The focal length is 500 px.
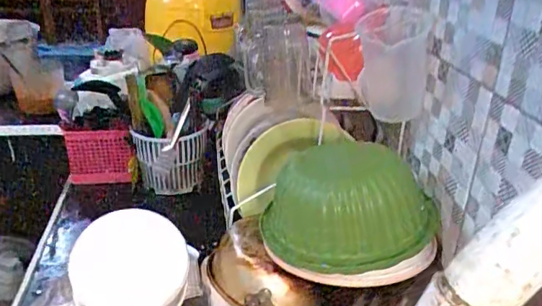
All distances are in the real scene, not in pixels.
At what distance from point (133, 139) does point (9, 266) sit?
2.143 ft

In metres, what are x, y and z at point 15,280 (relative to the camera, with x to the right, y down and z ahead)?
(-0.727, 0.362, 1.417)

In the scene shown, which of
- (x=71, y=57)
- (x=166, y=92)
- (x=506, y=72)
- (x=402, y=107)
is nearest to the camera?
(x=506, y=72)

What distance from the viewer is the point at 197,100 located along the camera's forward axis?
1038 mm

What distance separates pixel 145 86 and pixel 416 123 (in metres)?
0.630

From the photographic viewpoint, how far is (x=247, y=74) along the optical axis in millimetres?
816

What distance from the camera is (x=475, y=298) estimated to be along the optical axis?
140 millimetres

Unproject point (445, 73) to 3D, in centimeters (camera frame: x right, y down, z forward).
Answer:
(22.5, -10.2, 64.2)

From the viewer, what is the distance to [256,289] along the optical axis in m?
0.660

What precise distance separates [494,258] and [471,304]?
0.048 ft

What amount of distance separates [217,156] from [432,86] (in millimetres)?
556

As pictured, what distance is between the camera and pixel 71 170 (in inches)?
46.28

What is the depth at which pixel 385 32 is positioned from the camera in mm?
687

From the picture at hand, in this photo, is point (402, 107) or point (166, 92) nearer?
point (402, 107)

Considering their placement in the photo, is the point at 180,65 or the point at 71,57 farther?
the point at 71,57

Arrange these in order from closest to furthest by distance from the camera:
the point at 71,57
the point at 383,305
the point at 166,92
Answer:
the point at 383,305
the point at 166,92
the point at 71,57

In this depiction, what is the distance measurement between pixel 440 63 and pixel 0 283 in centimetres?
135.0

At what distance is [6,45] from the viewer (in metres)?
1.455

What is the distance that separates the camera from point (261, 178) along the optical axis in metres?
0.849

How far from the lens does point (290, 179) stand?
2.223 ft

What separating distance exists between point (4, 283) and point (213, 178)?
75.1 centimetres

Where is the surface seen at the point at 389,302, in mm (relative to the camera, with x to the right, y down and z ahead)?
(149, 187, 626)

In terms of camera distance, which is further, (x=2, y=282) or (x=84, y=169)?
(x=2, y=282)
